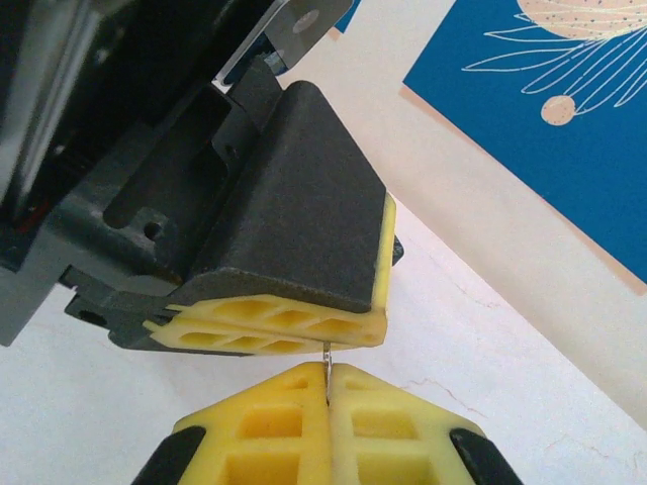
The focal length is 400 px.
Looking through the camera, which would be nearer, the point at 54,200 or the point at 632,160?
the point at 54,200

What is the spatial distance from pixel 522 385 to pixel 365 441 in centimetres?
44.6

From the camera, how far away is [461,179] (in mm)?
560

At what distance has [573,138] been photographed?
18.55 inches

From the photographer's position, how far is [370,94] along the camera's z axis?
605 mm

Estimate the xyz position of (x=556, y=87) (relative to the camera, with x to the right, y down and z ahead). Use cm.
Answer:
(28.2, -18.3, 46.8)

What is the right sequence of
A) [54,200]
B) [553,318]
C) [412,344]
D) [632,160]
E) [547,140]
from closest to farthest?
[54,200], [412,344], [632,160], [547,140], [553,318]

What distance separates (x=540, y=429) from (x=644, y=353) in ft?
0.687

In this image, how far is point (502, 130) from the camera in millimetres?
513

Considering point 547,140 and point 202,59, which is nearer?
point 202,59

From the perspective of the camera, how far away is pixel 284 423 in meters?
0.073

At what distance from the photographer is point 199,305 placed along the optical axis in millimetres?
73

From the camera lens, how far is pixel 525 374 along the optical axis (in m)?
0.447

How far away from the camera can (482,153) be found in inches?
21.07

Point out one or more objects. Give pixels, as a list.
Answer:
- key (328, 356)

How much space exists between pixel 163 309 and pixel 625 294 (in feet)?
1.893

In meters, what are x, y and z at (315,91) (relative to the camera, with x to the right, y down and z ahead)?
(-0.001, -0.036, 0.095)

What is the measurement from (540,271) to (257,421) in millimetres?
553
